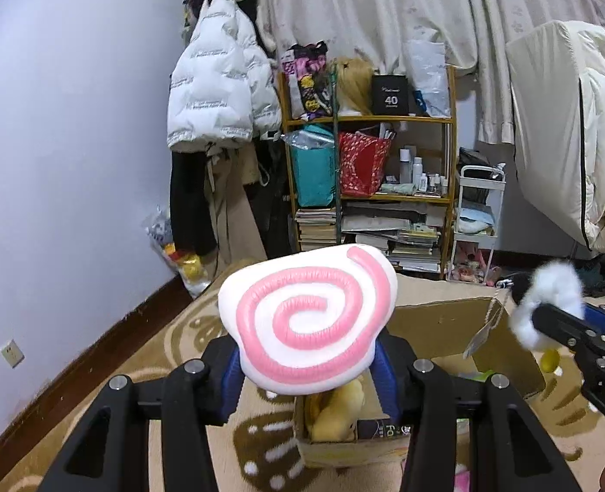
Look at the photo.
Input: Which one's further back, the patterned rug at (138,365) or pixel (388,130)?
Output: Pixel (388,130) is the more distant one.
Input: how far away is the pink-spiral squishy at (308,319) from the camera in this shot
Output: 0.095 metres.
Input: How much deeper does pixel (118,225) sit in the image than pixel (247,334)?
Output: Depth difference is 0.860 metres.
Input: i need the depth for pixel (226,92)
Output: It's roughly 0.748 metres from the lens.
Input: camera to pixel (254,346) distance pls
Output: Somewhere near 0.090 metres.
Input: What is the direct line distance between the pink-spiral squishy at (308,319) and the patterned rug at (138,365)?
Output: Roughly 0.435 metres in a straight line.
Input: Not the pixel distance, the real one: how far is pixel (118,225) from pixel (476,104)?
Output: Around 1.712 metres, point to point.
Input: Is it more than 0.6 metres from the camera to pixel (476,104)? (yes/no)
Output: yes
